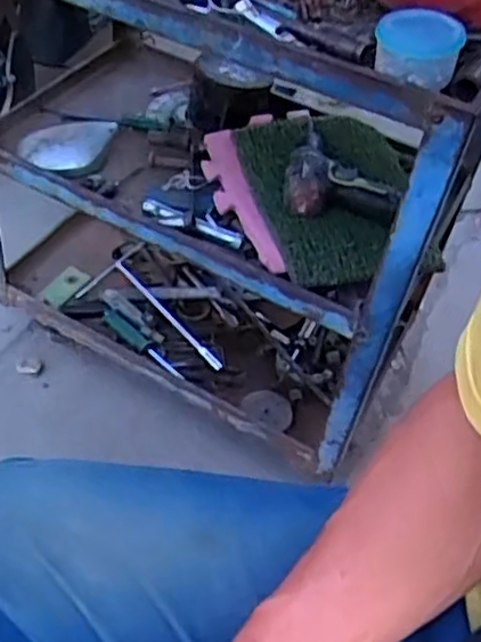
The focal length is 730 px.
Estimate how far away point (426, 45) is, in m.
0.682
